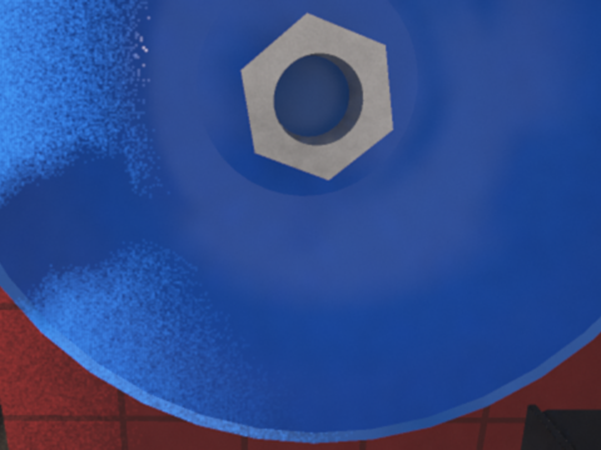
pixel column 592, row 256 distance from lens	13.1 cm
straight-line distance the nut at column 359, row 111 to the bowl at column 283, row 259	5.2 cm
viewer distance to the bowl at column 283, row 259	16.2 cm
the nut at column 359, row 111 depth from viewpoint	14.1 cm
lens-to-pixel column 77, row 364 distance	18.0 cm
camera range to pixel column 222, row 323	14.5 cm
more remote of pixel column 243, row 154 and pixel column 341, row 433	pixel column 243, row 154
